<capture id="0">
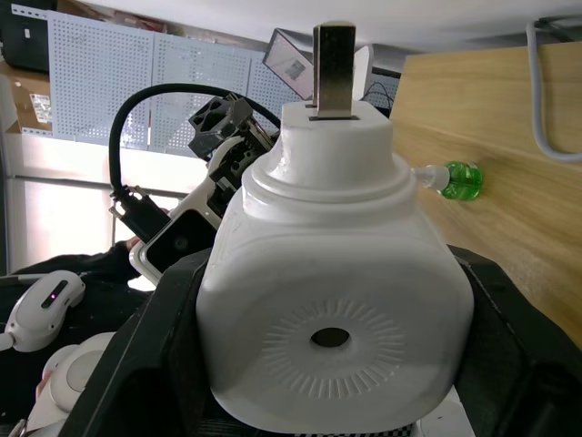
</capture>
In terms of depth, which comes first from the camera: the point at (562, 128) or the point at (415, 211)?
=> That would be the point at (415, 211).
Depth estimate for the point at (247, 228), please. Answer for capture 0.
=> That's 0.072 metres.
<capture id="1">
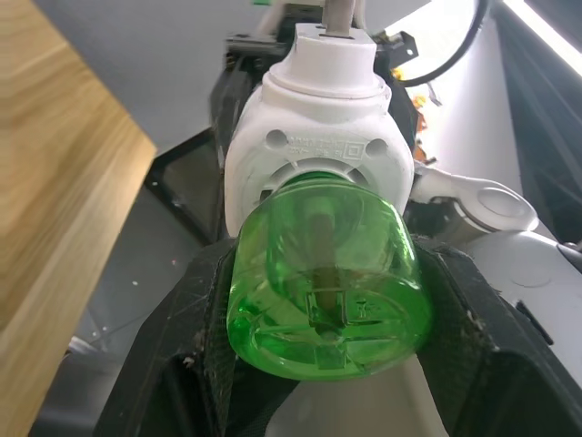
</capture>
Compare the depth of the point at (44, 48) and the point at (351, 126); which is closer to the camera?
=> Looks like the point at (351, 126).
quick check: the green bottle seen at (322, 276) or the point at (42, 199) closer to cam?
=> The green bottle seen at (322, 276) is the nearer one.
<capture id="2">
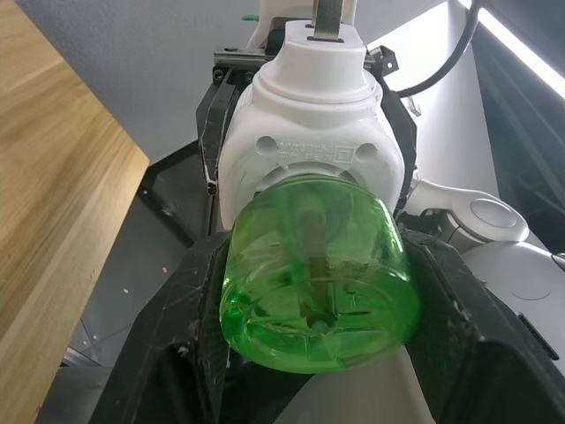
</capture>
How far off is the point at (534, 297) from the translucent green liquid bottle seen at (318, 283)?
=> It's about 0.203 metres.
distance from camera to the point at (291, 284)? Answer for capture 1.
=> Approximately 0.067 metres.
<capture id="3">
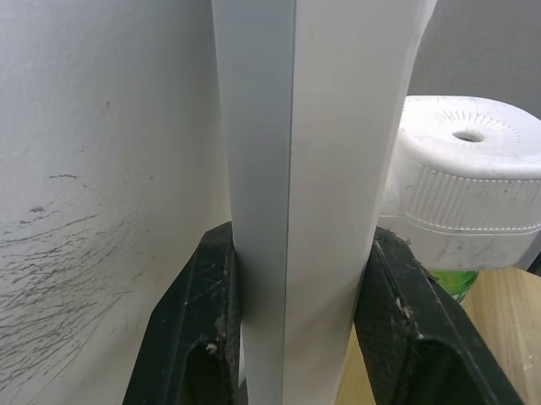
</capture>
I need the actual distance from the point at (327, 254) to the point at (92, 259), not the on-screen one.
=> 0.069 metres
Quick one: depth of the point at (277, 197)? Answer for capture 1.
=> Depth: 0.084 metres.
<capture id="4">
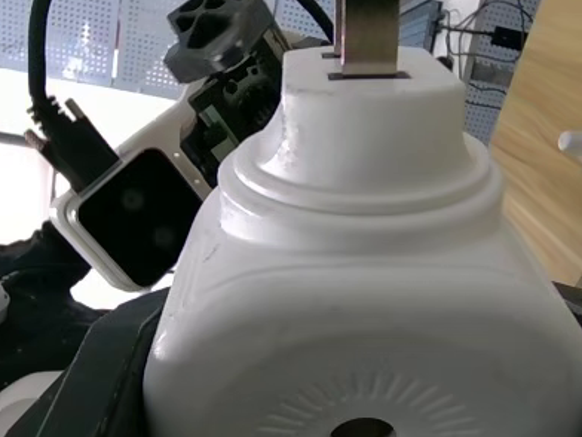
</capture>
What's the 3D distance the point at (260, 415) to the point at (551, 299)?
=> They're about 0.037 metres apart.
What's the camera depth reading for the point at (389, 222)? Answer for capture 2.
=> About 0.081 metres from the camera.
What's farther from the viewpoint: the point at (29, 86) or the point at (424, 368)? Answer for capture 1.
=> The point at (29, 86), it's more distant.
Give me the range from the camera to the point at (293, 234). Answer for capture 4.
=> It's 0.068 metres away.
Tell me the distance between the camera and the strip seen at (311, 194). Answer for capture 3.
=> The camera is 0.064 metres from the strip seen at (311, 194).
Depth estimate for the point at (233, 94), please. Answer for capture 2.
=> Looks like 0.137 metres.
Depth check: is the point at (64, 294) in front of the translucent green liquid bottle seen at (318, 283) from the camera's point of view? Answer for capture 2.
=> no
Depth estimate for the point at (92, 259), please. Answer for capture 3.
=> Estimated at 0.101 metres.
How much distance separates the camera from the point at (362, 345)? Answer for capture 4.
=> 0.065 metres, roughly.
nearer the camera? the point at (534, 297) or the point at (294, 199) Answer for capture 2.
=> Pretty sure it's the point at (294, 199).
